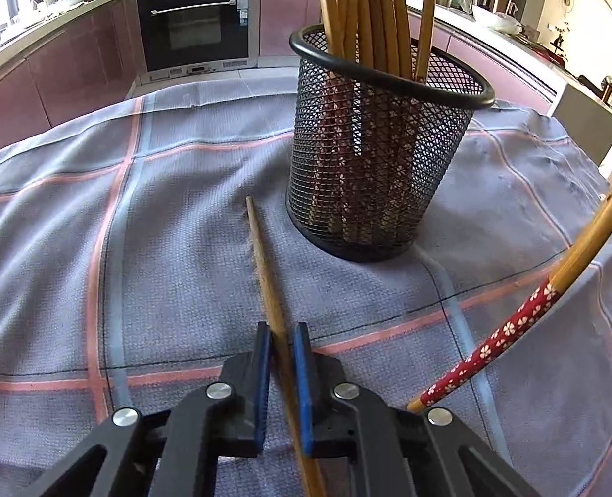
the grey checked tablecloth seen at <30, 243> z distance from camera (cm) ... 13.1
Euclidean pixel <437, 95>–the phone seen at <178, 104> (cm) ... phone not found
oven (x, y) ... <194, 30>
depth reading for pixel <274, 23> (cm) ... 175.6
